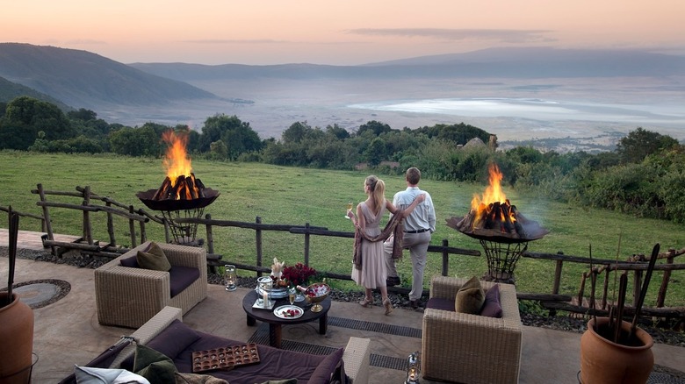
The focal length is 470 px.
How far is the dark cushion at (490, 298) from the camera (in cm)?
484.0
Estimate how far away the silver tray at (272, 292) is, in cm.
550.8
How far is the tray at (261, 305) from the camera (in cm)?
534.4
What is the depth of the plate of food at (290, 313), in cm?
519.9
